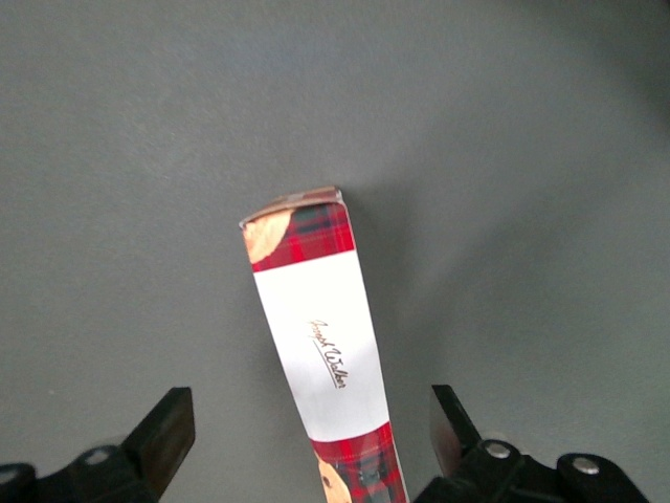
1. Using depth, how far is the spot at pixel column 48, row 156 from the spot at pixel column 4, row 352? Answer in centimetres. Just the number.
12.8
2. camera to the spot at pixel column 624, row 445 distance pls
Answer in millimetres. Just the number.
270
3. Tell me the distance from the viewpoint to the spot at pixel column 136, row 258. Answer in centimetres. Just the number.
24.1
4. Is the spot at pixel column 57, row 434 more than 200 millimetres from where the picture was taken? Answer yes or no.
yes
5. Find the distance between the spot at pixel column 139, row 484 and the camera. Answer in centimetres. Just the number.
8.6
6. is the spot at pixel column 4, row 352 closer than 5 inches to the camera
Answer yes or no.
no
